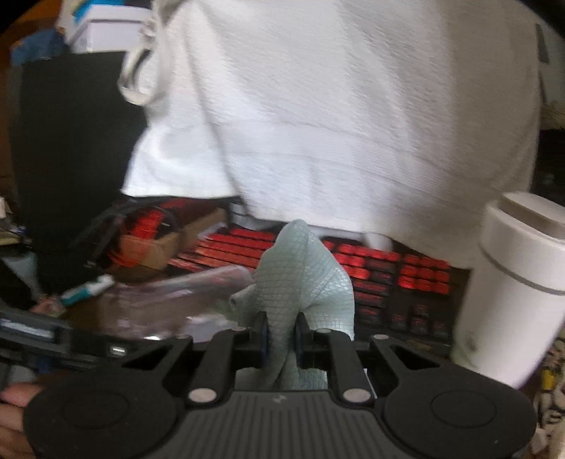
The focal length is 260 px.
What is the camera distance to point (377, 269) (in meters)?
0.265

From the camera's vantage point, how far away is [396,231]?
32.3 centimetres

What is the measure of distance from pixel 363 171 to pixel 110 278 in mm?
390

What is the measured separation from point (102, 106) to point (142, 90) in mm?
74

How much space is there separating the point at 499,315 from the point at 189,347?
17.4cm

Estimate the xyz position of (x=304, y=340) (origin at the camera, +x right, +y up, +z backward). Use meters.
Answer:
(0.009, -0.032, -0.097)

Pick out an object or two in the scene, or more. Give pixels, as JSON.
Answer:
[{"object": "cloth", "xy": [304, 282]}]

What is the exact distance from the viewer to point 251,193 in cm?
33.8

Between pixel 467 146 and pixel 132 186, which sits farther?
pixel 132 186

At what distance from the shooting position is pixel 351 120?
0.912 ft

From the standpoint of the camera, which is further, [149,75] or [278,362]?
[149,75]

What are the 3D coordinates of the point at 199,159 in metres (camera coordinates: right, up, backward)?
(-0.130, 0.158, -0.387)

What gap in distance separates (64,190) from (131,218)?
0.429 ft

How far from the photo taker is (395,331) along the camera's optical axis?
194 millimetres

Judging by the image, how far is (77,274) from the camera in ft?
1.127

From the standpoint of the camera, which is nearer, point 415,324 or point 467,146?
point 415,324

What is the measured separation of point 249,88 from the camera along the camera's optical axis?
28.3cm

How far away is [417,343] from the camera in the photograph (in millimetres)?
183
